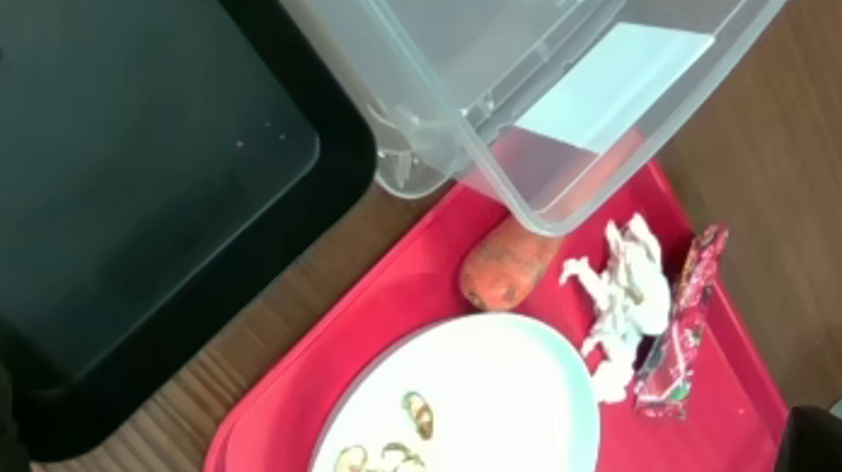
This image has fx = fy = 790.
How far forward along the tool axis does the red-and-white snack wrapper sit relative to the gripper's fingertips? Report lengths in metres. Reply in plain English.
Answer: Around 0.313 meters to go.
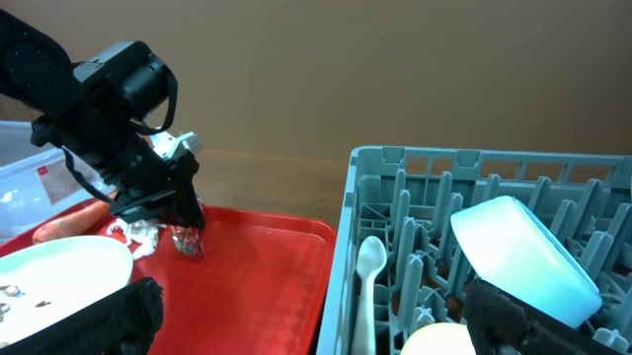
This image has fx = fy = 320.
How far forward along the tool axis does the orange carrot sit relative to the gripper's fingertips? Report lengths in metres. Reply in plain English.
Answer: Around 0.275 meters to go.
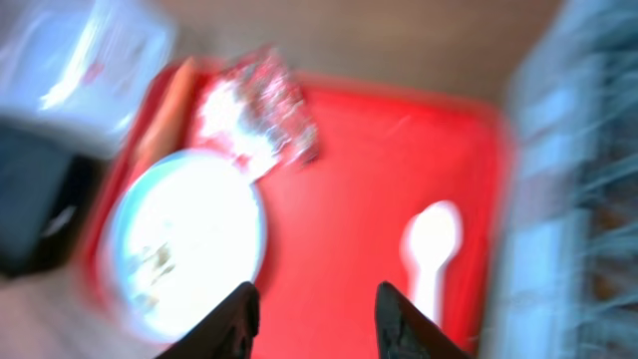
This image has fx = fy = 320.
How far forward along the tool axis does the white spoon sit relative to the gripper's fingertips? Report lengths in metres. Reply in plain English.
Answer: Around 0.176 meters to go.
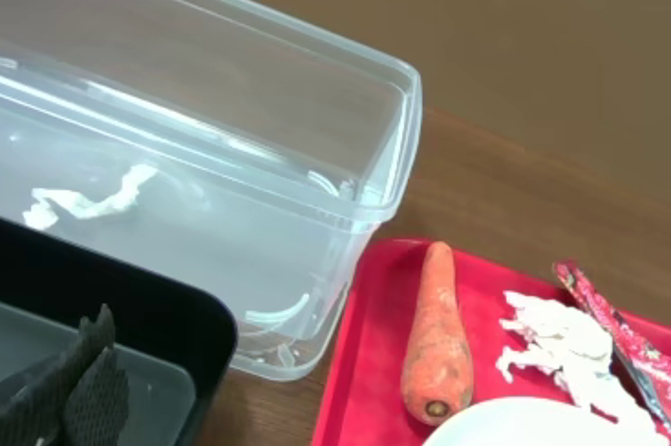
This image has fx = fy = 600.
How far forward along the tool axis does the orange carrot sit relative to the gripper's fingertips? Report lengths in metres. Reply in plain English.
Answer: Around 0.144 meters to go.
